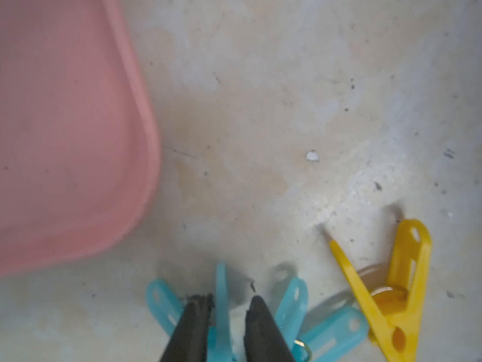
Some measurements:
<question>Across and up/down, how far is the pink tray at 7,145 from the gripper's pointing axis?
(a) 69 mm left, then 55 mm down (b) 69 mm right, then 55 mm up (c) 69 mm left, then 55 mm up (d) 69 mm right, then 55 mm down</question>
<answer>c</answer>
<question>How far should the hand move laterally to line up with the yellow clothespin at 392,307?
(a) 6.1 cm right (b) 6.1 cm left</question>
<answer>a</answer>
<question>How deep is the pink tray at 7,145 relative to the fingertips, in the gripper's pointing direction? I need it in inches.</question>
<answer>0.5 in</answer>
